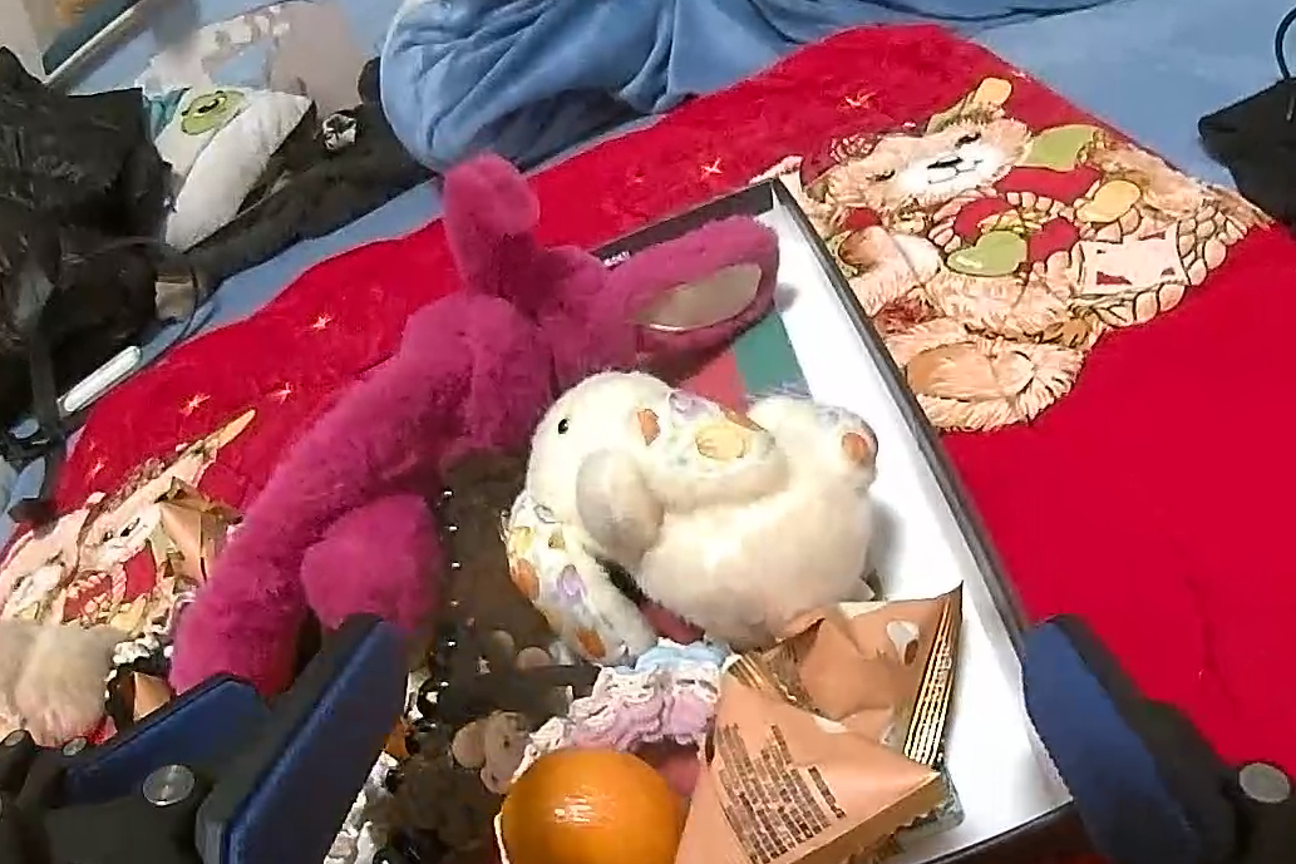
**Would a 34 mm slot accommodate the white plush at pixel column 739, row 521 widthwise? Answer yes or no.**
No.

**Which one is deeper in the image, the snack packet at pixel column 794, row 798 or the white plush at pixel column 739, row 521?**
Comparing the white plush at pixel column 739, row 521 with the snack packet at pixel column 794, row 798, the object at greater depth is the white plush.

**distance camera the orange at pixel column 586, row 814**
From where the picture was taken, the orange at pixel column 586, row 814 is about 0.135 m away.

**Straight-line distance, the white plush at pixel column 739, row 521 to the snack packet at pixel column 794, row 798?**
Between the white plush at pixel column 739, row 521 and the snack packet at pixel column 794, row 798, the distance is 0.061 m.

